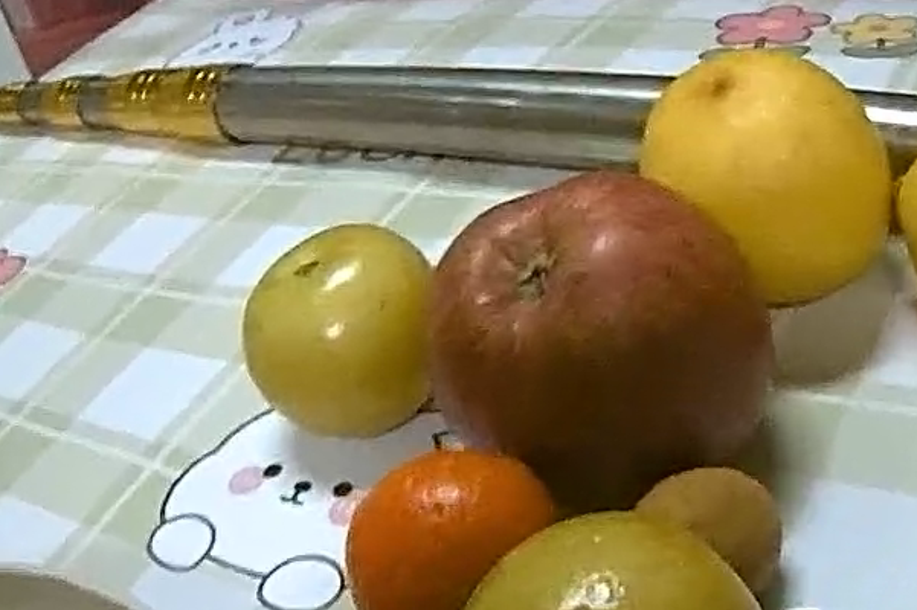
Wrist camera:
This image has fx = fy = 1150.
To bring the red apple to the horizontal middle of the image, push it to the left.
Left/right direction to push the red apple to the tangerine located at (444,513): left.
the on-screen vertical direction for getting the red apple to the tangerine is down
